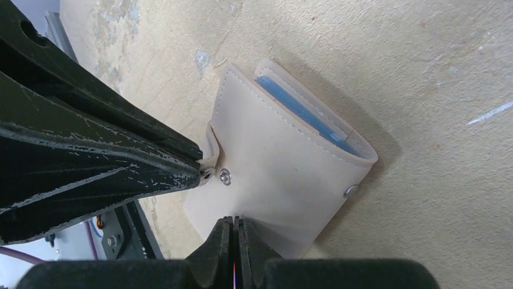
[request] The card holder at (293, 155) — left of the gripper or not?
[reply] No.
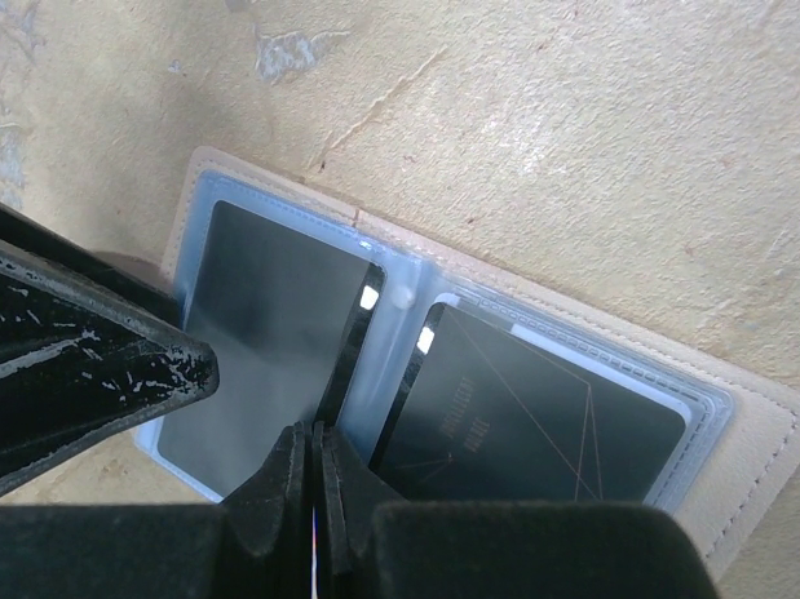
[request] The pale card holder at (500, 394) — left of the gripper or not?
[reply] No.
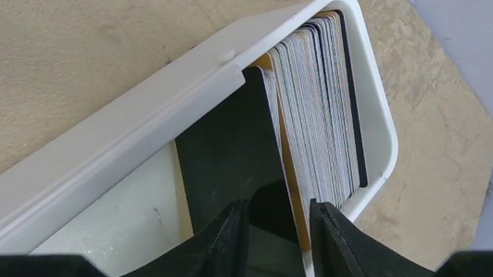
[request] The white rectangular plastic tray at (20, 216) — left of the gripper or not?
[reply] Yes.
